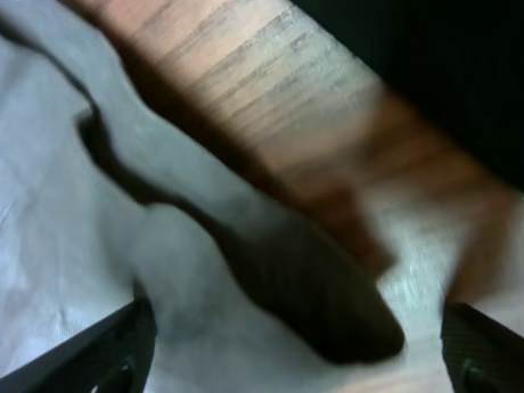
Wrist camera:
The grey cloth @ column 48, row 237 lies ahead of the gripper tips, along the gripper axis, by 26 mm.
For the fingers to line up with the grey cloth @ column 48, row 237, the hand should shift 78 mm to the left.
